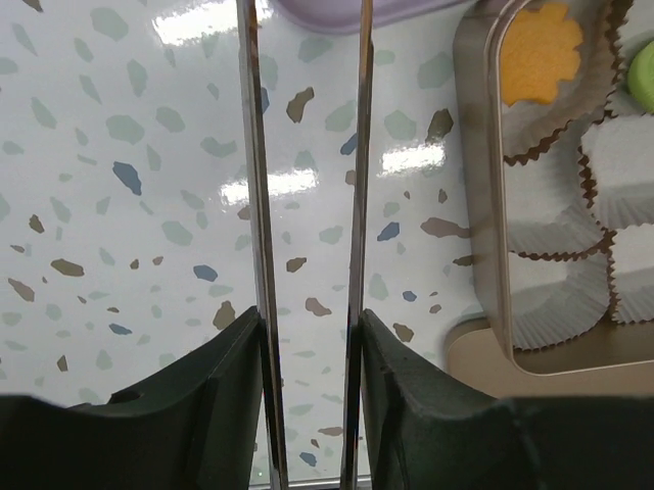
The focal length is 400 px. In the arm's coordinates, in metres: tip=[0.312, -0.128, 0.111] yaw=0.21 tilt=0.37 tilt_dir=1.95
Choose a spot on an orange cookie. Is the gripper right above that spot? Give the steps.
Orange cookie: at (539, 56)
Where the gripper would land: (328, 214)
Error right in the image ≈ 0.094 m
Error up in the image ≈ 0.087 m
Image right, in the arm's axes = (cos(yaw), sin(yaw)) = (cos(0.21), sin(0.21)) = (0.978, 0.208)
Image up, in the arm's axes = (-sin(yaw), cos(yaw)) = (-0.208, 0.978)
Move = error right × image right + error up × image up = 0.094 × (0.978, 0.208) + 0.087 × (-0.208, 0.978) = (0.074, 0.105) m
Goal = tip + move = (0.312, -0.128) + (0.074, 0.105) = (0.386, -0.023) m
Distance to move = √(0.074² + 0.105²) = 0.128 m
Lined up (within 0.02 m)? 0.128 ≥ 0.02, so no
